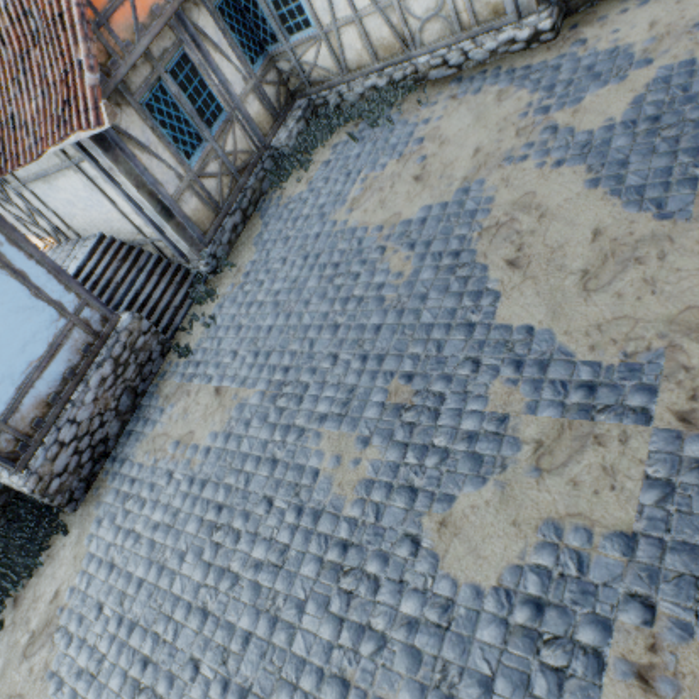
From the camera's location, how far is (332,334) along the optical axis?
7.84m

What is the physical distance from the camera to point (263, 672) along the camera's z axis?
5168 mm

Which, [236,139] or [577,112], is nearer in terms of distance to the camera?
[577,112]

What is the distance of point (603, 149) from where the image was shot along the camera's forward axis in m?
7.56

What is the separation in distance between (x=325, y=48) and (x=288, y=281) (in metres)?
5.16

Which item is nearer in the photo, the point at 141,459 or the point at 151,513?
the point at 151,513

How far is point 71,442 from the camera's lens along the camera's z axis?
809 cm

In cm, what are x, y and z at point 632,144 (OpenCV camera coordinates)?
(345, -247, 737)

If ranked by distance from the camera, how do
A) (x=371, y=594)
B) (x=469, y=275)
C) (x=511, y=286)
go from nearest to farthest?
(x=371, y=594) < (x=511, y=286) < (x=469, y=275)

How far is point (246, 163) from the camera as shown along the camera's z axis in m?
11.3

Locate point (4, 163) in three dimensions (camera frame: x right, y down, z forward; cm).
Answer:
(-584, -310, 904)

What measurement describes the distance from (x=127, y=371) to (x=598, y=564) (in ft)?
24.4

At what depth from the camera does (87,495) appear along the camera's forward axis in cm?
827

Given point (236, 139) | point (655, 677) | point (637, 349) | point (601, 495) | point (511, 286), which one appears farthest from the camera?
point (236, 139)

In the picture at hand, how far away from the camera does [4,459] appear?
747 cm

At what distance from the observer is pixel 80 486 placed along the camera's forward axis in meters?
8.18

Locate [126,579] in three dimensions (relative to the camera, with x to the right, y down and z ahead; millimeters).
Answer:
(-3025, 3117, 6780)

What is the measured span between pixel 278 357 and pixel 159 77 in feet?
17.9

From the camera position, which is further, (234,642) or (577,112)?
(577,112)

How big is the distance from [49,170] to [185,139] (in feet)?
7.96

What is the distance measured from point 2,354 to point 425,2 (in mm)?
8939

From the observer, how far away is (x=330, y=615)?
524 centimetres

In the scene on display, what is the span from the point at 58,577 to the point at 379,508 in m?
5.22
